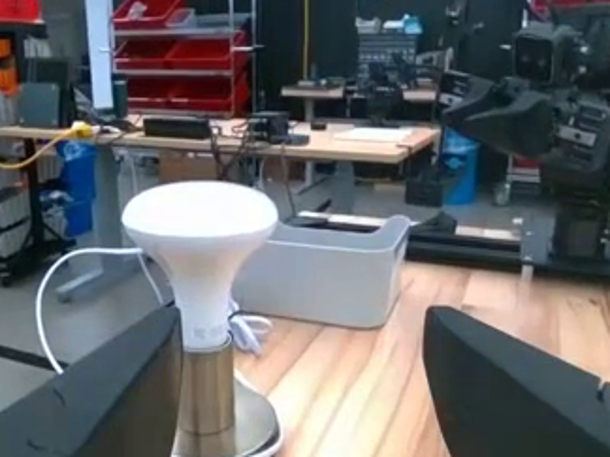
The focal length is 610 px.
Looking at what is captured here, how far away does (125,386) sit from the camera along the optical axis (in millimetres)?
73

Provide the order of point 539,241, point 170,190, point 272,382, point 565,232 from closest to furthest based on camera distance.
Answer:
point 170,190, point 272,382, point 565,232, point 539,241

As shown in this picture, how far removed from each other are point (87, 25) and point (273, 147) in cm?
406.5

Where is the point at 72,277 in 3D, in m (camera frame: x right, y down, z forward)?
(-1.222, 0.257, 3.101)

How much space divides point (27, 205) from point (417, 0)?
3.46 m

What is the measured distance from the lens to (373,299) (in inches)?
22.92

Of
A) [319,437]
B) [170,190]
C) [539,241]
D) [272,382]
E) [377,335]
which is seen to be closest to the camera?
[170,190]

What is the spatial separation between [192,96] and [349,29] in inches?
58.73

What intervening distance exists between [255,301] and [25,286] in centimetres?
276.0

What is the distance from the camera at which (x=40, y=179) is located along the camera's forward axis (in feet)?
10.44

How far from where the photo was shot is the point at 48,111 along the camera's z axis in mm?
2687

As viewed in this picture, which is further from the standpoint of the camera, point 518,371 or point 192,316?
point 192,316

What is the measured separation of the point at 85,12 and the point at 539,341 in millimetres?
5741

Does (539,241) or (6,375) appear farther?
(6,375)

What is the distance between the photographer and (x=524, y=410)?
0.254ft

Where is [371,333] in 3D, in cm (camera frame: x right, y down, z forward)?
(6.2, 10.1, 58.8)

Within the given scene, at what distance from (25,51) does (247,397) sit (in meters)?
2.91

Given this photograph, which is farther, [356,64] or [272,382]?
[356,64]

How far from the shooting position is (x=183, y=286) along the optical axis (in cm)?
36.5

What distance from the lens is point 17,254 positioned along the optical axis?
3127 mm

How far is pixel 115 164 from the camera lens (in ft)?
10.74

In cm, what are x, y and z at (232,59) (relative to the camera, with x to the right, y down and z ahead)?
(-63.3, -145.6, 522.0)

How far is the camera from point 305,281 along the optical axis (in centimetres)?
59.1
